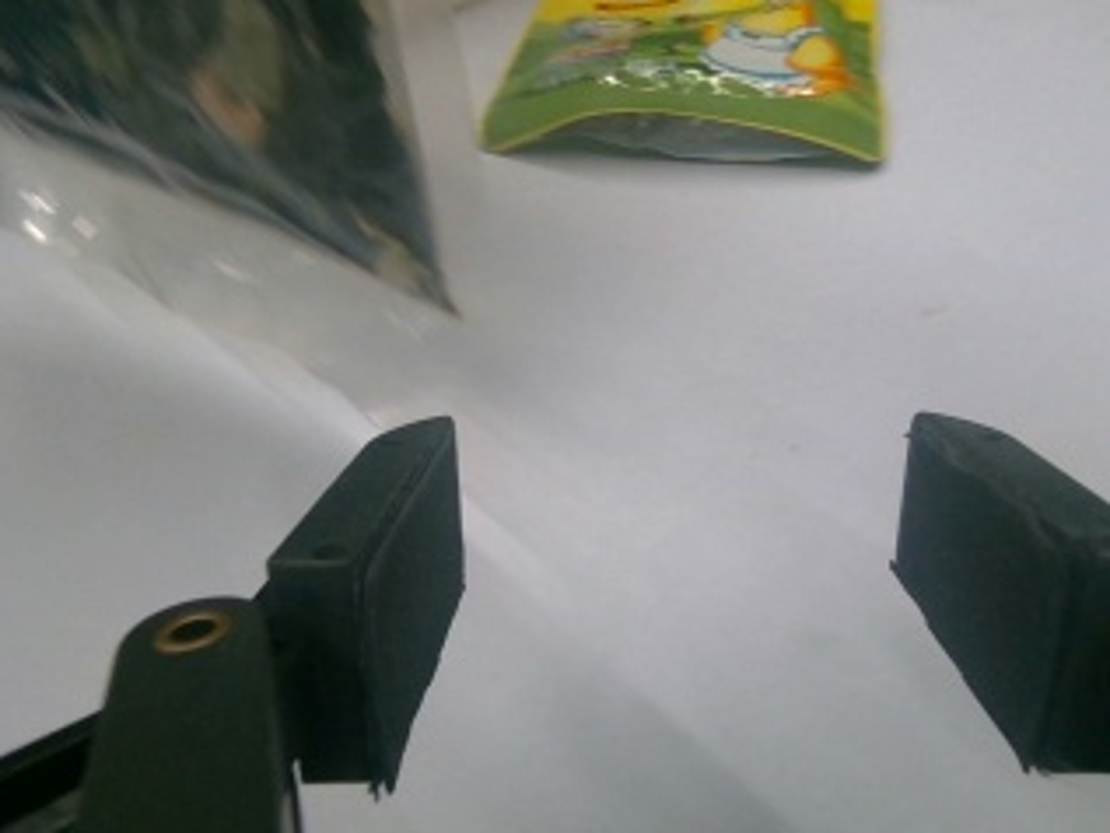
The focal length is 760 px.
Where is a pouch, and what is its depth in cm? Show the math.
Pixel: (702, 61)
Edge pixels: (502, 78), (880, 78)
Span in the image = 880 - 502 = 378 px
Actual span ≈ 14.5 cm
Depth = focal length × actual span / span in the image = 760 × 14.5 / 378 = 29.2 cm
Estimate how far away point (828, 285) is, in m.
0.227
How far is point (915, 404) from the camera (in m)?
0.195
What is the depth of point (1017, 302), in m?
0.219
